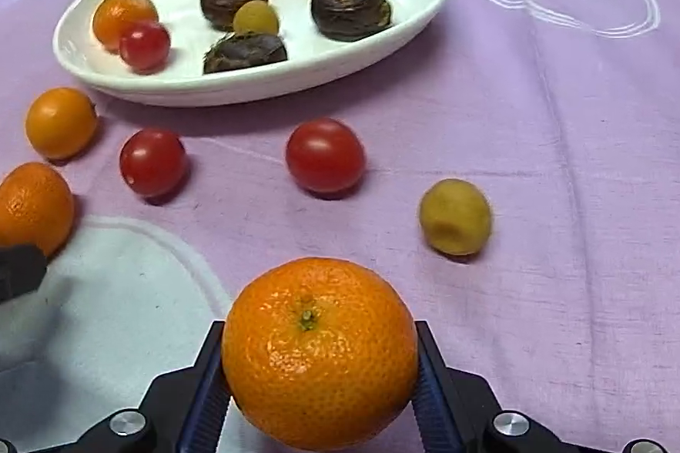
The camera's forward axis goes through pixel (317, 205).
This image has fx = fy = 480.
<question>Where in 3D space is the tangerine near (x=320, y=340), relative to the camera? Use the camera axes x right, y down, z forward and give the answer in centimeters.</question>
<answer>[0.0, 2.5, 9.1]</answer>
